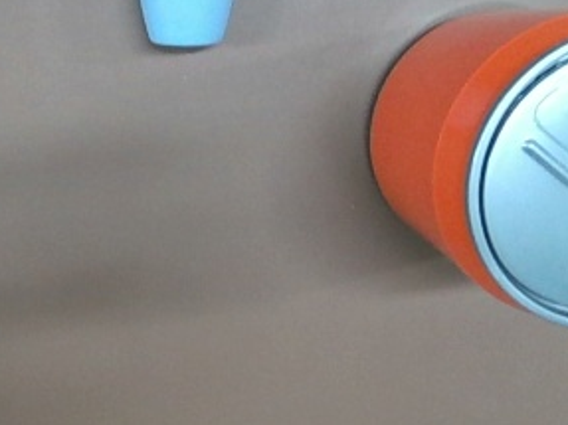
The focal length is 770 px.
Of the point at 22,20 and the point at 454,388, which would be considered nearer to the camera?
the point at 22,20

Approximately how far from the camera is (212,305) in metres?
0.64

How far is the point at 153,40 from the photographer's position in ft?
1.80

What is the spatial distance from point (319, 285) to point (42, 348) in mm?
240

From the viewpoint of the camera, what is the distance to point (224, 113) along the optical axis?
1.961ft

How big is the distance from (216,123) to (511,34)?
0.23 meters

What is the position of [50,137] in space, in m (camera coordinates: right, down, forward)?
(-0.184, -0.059, 0.588)

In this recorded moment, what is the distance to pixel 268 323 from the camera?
644 millimetres

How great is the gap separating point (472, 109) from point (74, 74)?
1.002 ft

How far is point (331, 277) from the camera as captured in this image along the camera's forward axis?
0.64m

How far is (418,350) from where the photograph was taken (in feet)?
2.17

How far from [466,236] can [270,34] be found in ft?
0.79

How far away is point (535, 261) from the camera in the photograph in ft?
1.41

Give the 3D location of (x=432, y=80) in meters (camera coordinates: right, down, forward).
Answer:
(0.091, -0.083, 0.499)

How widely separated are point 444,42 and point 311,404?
32.1cm

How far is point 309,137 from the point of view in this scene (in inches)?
23.96

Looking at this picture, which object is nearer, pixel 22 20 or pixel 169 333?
pixel 22 20

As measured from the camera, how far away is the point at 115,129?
1.941ft

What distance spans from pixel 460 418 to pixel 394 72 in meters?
0.31

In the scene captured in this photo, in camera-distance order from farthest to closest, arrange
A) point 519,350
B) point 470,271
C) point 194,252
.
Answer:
point 519,350 > point 194,252 > point 470,271

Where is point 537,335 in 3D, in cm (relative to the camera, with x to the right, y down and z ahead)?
(20.9, 10.3, 66.9)

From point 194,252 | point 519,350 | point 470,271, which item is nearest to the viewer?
point 470,271

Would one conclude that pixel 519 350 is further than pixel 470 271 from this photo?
Yes
